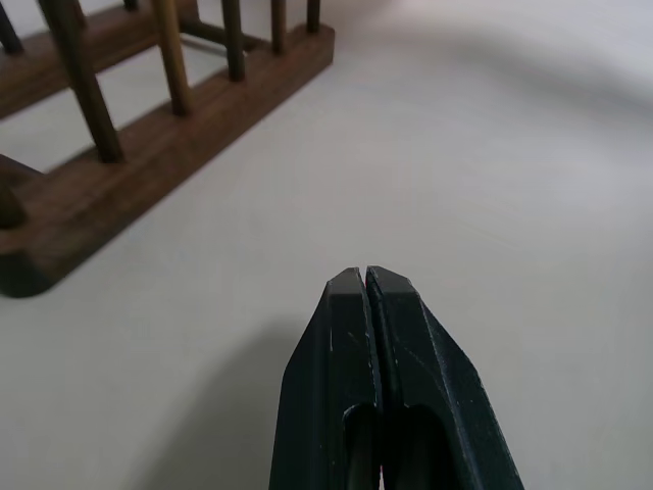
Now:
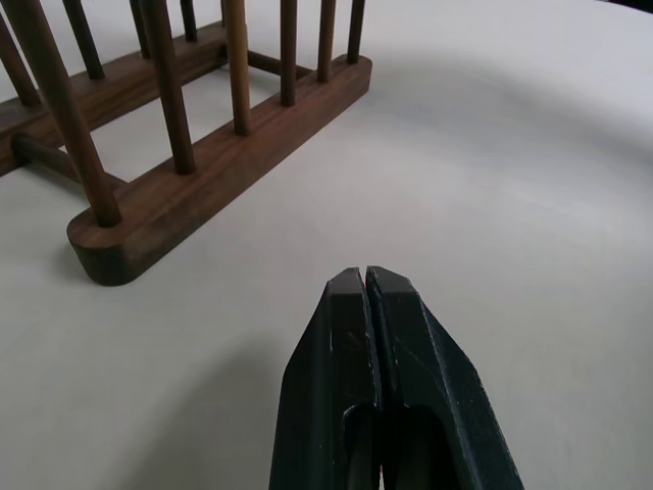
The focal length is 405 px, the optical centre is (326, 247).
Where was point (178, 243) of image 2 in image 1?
[105, 243]
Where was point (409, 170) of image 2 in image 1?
[376, 149]
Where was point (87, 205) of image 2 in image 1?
out of view
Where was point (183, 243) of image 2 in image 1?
[111, 243]
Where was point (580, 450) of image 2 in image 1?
[568, 472]
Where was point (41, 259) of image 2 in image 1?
out of view
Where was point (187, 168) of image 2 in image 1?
[113, 155]
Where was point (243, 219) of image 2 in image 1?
[183, 212]
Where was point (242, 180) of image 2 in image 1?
[183, 166]
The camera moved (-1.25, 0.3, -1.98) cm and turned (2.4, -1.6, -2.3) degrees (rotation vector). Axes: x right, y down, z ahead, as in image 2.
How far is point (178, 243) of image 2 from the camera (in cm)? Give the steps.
Same point in image 1: (105, 243)
Lens distortion: small
With the camera's turn undone = (105, 243) rotated by (-2.4, 1.6, 2.3) degrees = (119, 251)
Parallax in x = 119 - 178 = -59 px
Pixels from centre = 119 - 326 = -207 px
Depth = (focal length × move right - pixels from centre × move ahead) / parallax = (405 × (-1.25) - (-207) × (-1.98)) / (-59) = (-506.25 - 409.86) / (-59) = -916.11 / (-59) = 15.5 cm
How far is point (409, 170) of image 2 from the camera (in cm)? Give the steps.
Same point in image 1: (376, 149)
Lens distortion: small
With the camera's turn undone = (376, 149) rotated by (-2.4, 1.6, 2.3) degrees = (391, 169)
Parallax in x = 391 - 409 = -18 px
Pixels from centre = 391 - 326 = 65 px
Depth = (focal length × move right - pixels from centre × move ahead) / parallax = (405 × (-1.25) - 65 × (-1.98)) / (-18) = (-506.25 - (-128.7)) / (-18) = -377.55 / (-18) = 21.0 cm
